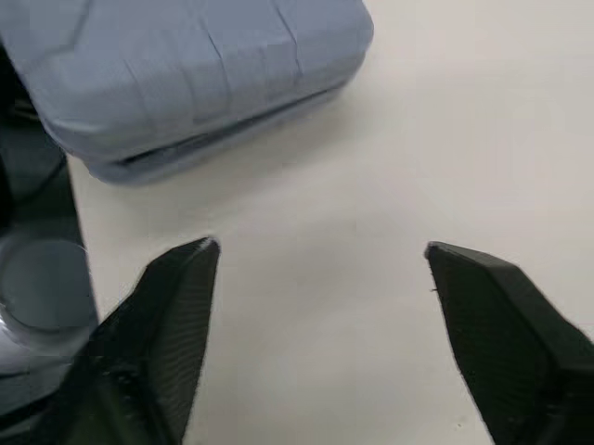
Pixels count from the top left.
### Give me the direct distance from the spot at pixel <195, 335> to the spot at pixel <173, 299>. Measure in centimeters.
1.5cm

### How far is the spot at pixel <86, 234> away from the spot at pixel <29, 254>?
1) 17.2cm
2) 9.2cm
1

### which is deeper the spot at pixel <29, 254> or the spot at pixel <173, 299>
1) the spot at pixel <173, 299>
2) the spot at pixel <29, 254>
2

### What's the distance to the spot at pixel <262, 132> from the camera position?
1) 16.0cm
2) 27.4cm
1

